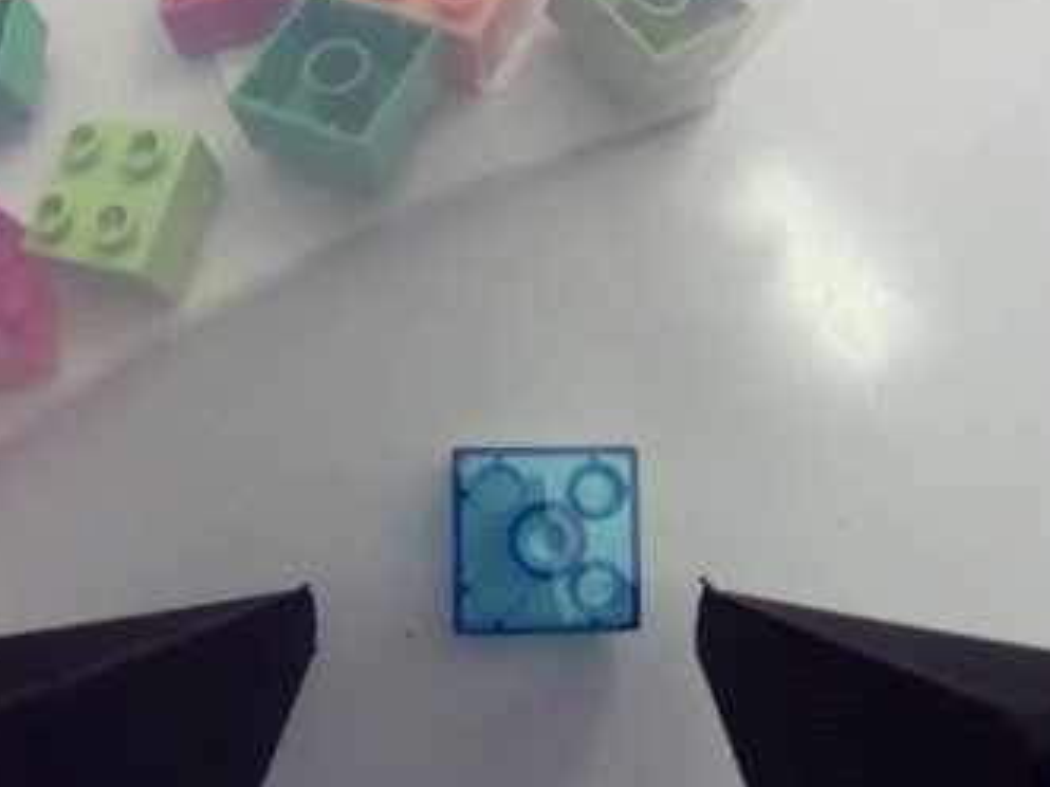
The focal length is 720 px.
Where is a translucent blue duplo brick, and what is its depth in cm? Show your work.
Position in the image: (547, 541)
Edge pixels: (452, 541), (639, 541)
Size in pixels = 639 - 452 = 187 px
True size ≈ 3.1 cm
Depth = focal length · true size / size in pixels = 720 · 3.1 / 187 = 11.9 cm
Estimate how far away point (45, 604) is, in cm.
12.8
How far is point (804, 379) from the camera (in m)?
0.141
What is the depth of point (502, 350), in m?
0.140
